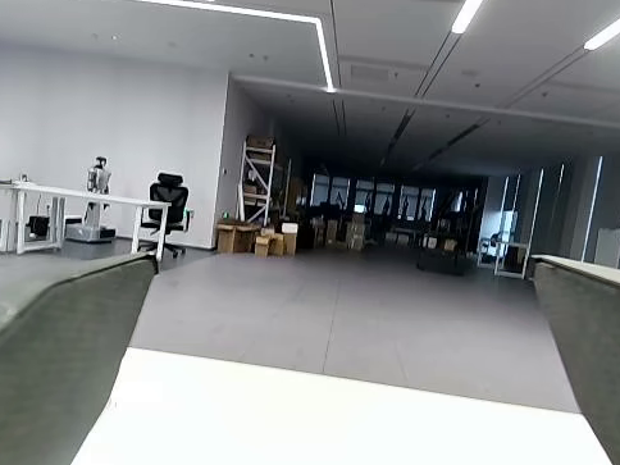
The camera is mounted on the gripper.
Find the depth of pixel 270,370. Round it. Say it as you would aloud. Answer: nineteen inches
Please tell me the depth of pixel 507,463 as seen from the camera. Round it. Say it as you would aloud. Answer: thirteen inches
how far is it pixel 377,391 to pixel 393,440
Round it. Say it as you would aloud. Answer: four inches
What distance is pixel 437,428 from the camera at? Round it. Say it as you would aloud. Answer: fifteen inches
